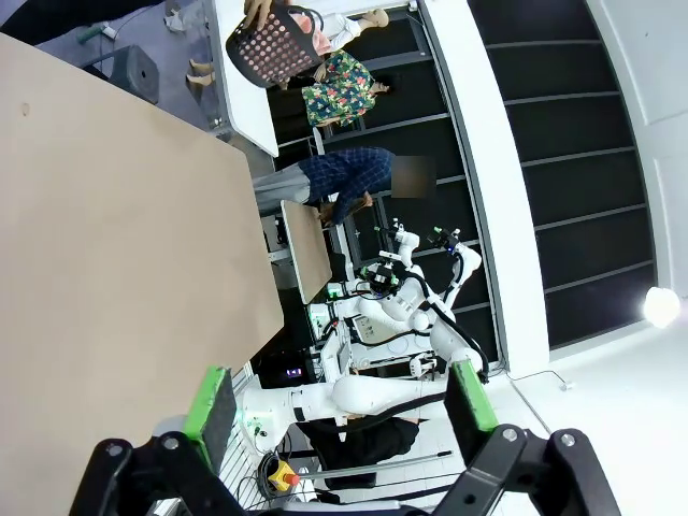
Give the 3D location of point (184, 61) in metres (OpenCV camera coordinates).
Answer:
(-1.247, -1.589, 2.611)

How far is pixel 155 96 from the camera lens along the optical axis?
152.0 centimetres

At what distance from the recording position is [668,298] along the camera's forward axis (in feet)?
9.285

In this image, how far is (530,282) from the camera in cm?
404.9

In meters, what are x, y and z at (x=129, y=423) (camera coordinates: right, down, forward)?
(-0.292, 0.217, 0.448)

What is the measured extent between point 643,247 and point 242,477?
4.990 metres

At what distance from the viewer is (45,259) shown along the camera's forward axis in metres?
0.366

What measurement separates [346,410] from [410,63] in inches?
167.76

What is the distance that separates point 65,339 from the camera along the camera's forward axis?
1.228 ft

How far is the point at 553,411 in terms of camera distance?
314.8 centimetres

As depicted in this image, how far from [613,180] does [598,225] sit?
1.948 ft

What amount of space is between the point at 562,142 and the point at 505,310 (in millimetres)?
2048

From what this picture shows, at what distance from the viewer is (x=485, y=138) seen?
3943 millimetres

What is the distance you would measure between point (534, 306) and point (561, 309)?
0.385 m

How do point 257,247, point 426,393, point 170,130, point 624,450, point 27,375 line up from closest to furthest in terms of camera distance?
point 27,375 < point 170,130 < point 426,393 < point 257,247 < point 624,450

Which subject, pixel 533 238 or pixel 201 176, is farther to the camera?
pixel 533 238

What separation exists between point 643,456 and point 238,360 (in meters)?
3.008

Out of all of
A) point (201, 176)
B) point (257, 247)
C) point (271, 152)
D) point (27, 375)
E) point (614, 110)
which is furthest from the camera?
point (614, 110)

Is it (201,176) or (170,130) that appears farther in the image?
(201,176)

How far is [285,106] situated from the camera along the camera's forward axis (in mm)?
2982

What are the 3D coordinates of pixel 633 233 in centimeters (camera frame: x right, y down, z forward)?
(354.8, -36.9, 383.1)

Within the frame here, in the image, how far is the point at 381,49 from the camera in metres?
4.166

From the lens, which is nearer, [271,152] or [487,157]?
[271,152]
